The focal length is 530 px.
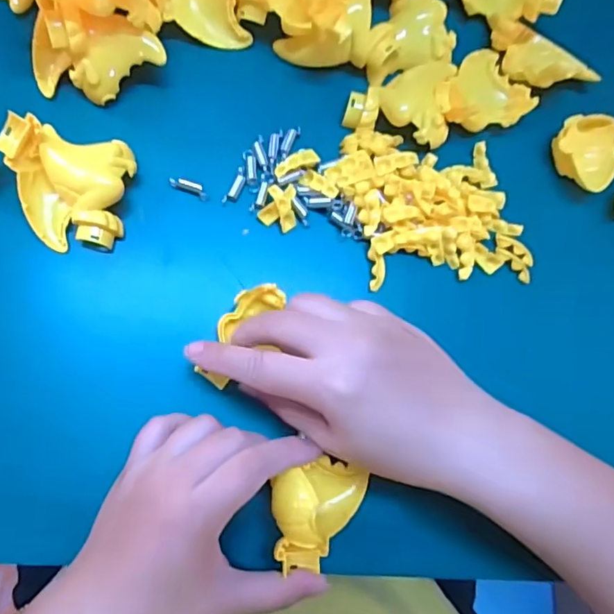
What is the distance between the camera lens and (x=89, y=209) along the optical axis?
30.5 cm

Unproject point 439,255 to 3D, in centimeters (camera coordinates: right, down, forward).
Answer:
(8.2, -3.2, 35.9)

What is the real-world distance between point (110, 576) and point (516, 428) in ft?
0.714

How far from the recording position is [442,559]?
318 millimetres

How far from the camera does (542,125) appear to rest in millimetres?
382

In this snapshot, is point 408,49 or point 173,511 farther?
point 408,49

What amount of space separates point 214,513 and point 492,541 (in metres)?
0.161

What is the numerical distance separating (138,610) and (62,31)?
0.320 meters

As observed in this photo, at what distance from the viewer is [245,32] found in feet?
1.170

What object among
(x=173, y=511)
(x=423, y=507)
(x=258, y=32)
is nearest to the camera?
(x=173, y=511)

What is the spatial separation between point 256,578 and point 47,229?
0.239m

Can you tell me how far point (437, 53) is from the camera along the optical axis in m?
0.373

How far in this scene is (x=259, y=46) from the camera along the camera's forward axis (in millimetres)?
364

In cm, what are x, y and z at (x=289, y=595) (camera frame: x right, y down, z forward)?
(-1.1, 15.8, 28.4)

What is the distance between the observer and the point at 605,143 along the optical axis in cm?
38.3

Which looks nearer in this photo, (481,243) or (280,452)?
(280,452)

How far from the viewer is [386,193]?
1.158ft

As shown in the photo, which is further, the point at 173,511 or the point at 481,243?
the point at 481,243

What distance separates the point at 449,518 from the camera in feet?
1.043

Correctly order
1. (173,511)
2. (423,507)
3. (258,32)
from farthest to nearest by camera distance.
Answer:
(258,32) > (423,507) > (173,511)

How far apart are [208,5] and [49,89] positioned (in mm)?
118

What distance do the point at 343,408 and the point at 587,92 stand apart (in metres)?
0.303

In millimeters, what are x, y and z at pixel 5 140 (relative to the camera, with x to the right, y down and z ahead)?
(-182, -100, 297)
